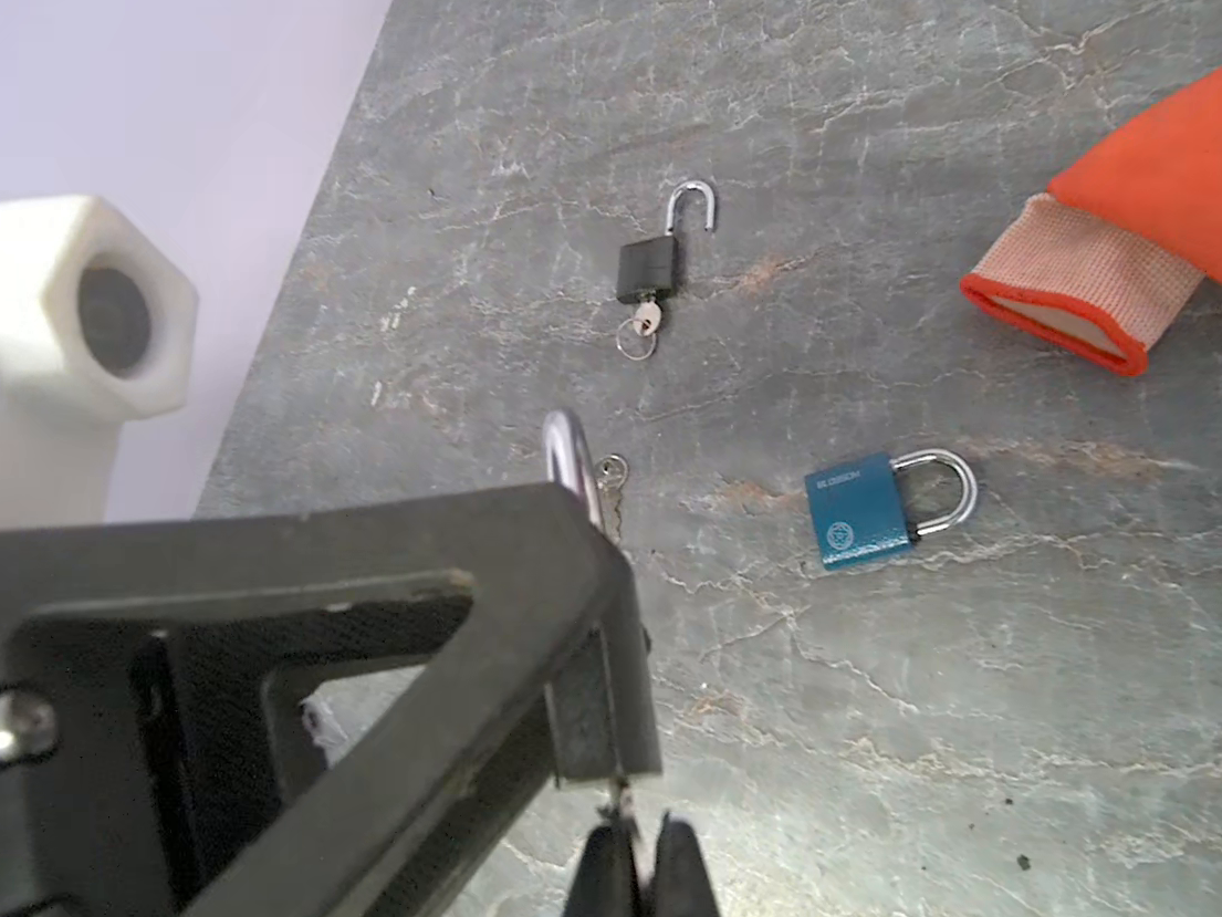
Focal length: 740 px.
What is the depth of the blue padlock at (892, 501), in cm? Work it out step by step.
Actual span ~ 6.2 cm
Edges: (813, 521), (976, 481)
Span in the image = sqrt((976 - 813)**2 + (521 - 481)**2) = 168 px
Depth = focal length * actual span / span in the image = 740 * 6.2 / 168 = 27.3 cm
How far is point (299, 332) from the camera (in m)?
0.563
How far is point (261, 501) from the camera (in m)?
0.535
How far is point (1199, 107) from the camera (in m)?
0.249
